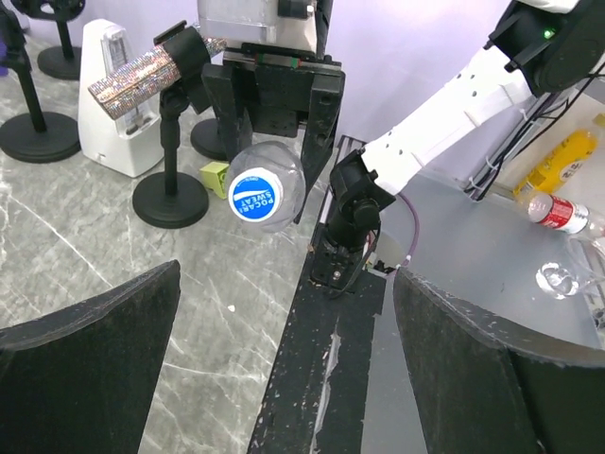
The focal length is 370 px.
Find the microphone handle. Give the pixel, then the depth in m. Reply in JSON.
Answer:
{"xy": [142, 76], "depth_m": 0.377}

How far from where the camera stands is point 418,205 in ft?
2.320

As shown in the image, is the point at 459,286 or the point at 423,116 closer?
the point at 423,116

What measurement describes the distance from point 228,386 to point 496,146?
25.32 inches

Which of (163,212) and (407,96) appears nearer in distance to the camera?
(163,212)

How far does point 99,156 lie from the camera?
22.26 inches

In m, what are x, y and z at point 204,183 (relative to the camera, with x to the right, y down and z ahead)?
(-0.158, -0.074, 0.607)

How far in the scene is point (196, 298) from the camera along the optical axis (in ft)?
1.550

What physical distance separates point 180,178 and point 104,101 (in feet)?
0.720

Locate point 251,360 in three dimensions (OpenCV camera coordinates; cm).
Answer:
(-5.9, 15.6, 43.9)

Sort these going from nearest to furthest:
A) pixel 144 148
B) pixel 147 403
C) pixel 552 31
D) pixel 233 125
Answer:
pixel 147 403 < pixel 233 125 < pixel 552 31 < pixel 144 148

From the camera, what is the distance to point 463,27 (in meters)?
0.609

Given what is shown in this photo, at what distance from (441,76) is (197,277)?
0.552m

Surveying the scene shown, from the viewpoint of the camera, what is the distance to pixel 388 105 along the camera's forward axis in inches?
28.72

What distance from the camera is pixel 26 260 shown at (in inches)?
17.65

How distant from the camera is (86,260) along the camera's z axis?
18.43 inches

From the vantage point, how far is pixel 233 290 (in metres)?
0.494

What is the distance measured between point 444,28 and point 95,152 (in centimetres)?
60.2
